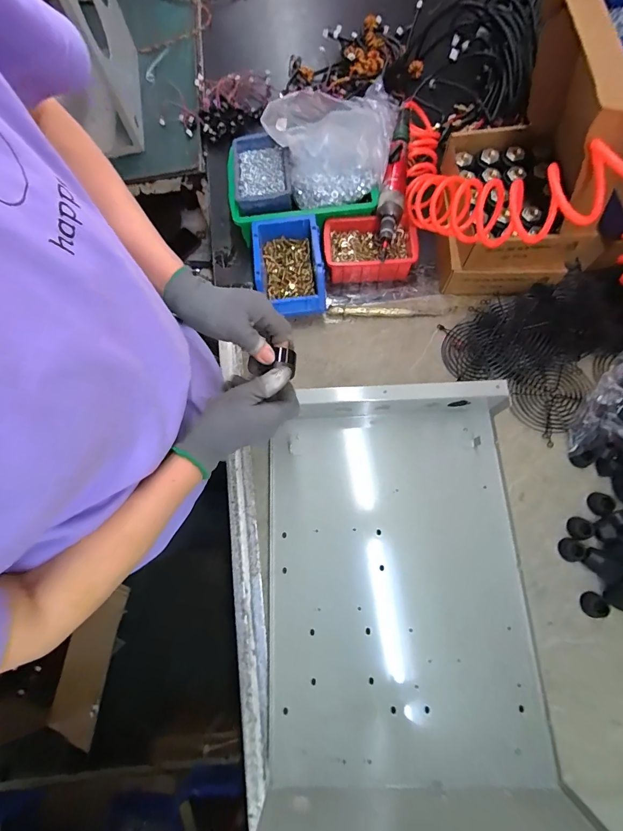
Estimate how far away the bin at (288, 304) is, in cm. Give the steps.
Edges: (289, 216), (289, 318)
True size across the view ≈ 16.8 cm
Size in pixels = 318 - 216 = 102 px
Focal length ≈ 360 px
Distance from the camera = focal length * true size / size in pixels = 360 * 16.8 / 102 = 59.3 cm
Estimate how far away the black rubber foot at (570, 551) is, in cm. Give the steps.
Edges: (557, 550), (586, 550)
True size across the view ≈ 3.9 cm
Size in pixels = 586 - 557 = 29 px
Distance from the camera = focal length * true size / size in pixels = 360 * 3.9 / 29 = 48.4 cm
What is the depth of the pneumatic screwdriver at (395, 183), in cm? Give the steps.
Edges: (409, 111), (381, 252)
True size across the view ≈ 23.7 cm
Size in pixels = sqrt((409 - 381)^2 + (252 - 111)^2) = 144 px
Distance from the camera = focal length * true size / size in pixels = 360 * 23.7 / 144 = 59.2 cm
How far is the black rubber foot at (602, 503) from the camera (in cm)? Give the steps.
Edges: (586, 504), (615, 504)
True size across the view ≈ 4.0 cm
Size in pixels = 615 - 586 = 29 px
Distance from the camera = focal length * true size / size in pixels = 360 * 4.0 / 29 = 49.7 cm
